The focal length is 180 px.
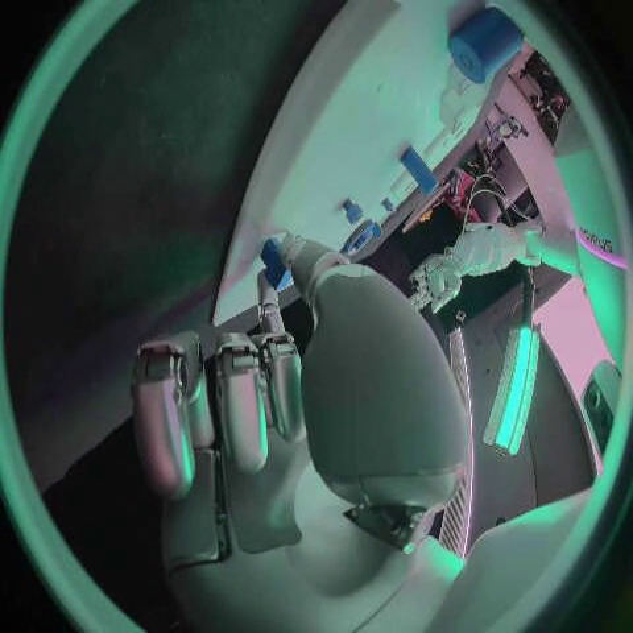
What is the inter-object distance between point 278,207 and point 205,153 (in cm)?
4.0

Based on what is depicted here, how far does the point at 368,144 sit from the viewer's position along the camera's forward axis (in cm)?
8.2

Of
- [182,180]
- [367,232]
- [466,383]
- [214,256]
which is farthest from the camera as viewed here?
[466,383]

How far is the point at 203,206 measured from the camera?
70 millimetres

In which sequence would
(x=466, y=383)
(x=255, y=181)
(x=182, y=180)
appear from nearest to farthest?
(x=182, y=180), (x=255, y=181), (x=466, y=383)

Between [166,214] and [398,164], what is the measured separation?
184 millimetres

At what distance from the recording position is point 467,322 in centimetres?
197.2

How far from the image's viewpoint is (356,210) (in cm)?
12.4

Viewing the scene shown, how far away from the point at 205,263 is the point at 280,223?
5.3 centimetres

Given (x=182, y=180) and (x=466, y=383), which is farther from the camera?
(x=466, y=383)

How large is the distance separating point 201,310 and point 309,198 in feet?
0.374

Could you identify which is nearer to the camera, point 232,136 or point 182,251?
point 232,136

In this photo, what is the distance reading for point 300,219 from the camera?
105 mm

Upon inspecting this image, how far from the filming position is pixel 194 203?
0.066 m

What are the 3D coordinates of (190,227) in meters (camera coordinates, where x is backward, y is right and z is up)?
(-0.073, -0.061, 0.036)

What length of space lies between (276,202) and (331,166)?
34mm

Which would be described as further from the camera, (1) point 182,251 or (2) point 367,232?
(2) point 367,232

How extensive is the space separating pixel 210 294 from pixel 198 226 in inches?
2.46

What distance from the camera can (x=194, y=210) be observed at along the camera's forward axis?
68mm

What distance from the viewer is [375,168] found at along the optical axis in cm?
11.5

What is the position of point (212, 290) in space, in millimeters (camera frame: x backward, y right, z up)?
(-128, -78, 16)

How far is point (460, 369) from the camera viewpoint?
1.562 m

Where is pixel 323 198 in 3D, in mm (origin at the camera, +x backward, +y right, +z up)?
(-104, 8, 60)
